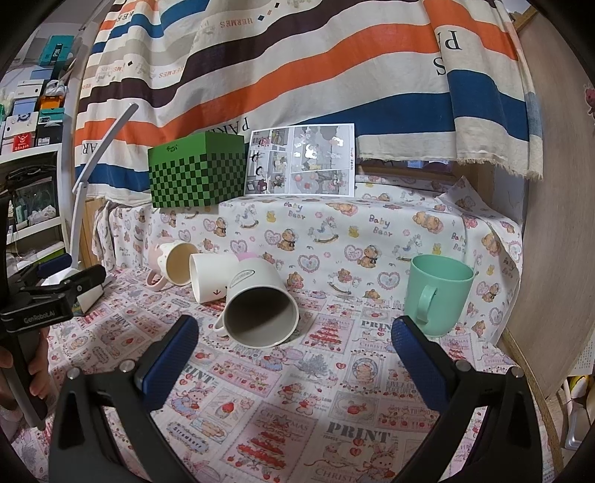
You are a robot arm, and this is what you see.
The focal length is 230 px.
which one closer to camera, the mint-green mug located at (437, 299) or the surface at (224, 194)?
mint-green mug located at (437, 299)

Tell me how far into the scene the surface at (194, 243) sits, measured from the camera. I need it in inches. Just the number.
17.2

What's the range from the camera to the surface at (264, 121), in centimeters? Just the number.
45.1

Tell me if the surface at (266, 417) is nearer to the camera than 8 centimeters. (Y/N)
N.

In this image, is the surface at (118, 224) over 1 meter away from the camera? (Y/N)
N.

